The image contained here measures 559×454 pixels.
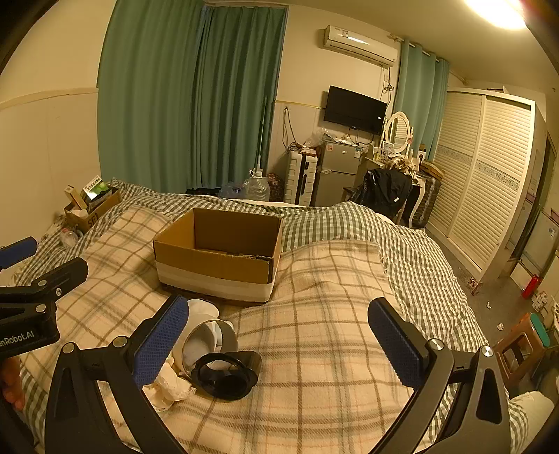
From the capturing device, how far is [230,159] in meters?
2.414

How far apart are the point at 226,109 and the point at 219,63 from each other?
23.15 inches

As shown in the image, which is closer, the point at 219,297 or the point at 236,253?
the point at 219,297

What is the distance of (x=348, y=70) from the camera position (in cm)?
185.4

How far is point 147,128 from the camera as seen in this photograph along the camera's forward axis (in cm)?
120.2

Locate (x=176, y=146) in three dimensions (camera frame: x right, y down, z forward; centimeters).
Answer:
(-101.2, -86.3, 181.5)

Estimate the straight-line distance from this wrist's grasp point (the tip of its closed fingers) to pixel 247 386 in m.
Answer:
0.134

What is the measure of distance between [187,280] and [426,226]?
299.5cm

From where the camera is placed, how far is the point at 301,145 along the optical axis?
2.107 metres

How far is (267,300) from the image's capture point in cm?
36.8

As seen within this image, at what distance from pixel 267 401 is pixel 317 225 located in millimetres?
465

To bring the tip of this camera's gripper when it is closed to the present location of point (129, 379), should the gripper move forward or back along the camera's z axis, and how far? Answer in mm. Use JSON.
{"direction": "back", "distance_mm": 86}

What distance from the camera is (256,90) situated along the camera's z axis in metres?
2.008

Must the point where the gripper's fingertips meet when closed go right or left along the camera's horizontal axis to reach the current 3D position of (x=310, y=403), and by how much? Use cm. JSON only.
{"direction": "right", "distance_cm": 3.1}

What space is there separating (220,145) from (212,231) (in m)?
2.135

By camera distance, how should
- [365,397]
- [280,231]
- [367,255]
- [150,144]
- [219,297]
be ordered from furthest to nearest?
[150,144], [367,255], [280,231], [219,297], [365,397]

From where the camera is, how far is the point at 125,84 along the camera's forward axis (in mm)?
776

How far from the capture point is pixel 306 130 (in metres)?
2.229

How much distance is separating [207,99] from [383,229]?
2.351 metres

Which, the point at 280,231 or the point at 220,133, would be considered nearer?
the point at 280,231

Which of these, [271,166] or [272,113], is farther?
[271,166]

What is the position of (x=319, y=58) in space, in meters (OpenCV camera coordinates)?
(0.451, -1.980, 1.792)

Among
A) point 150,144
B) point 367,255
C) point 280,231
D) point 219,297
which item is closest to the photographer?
point 219,297

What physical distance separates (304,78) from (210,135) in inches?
49.78

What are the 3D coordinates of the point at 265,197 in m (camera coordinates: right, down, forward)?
(-0.130, -0.338, 1.972)

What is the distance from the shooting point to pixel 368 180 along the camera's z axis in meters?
1.494

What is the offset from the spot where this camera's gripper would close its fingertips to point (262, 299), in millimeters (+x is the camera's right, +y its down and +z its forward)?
(-31, 78, 235)
